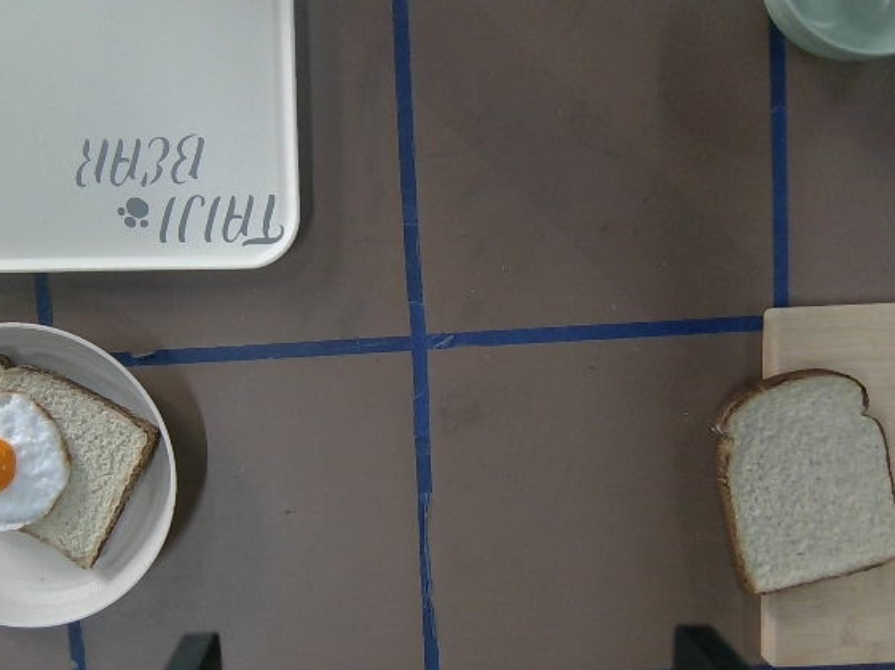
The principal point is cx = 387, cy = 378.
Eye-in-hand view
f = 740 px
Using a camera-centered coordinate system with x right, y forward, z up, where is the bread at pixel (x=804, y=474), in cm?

(26.4, 46.8, -6.1)

